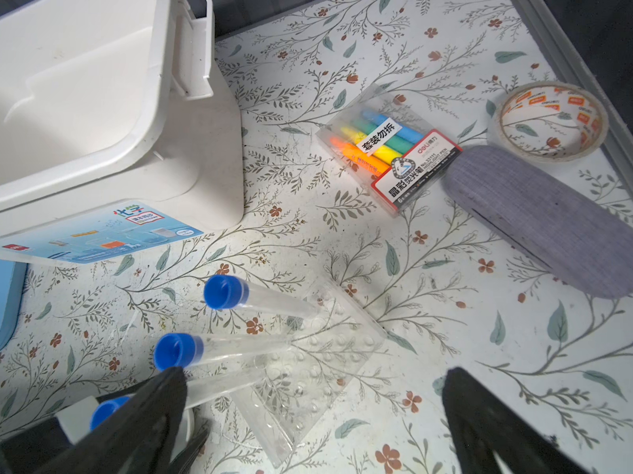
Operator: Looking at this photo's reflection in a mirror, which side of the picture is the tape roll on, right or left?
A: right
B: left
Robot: B: left
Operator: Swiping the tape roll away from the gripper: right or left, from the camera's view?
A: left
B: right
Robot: B: right
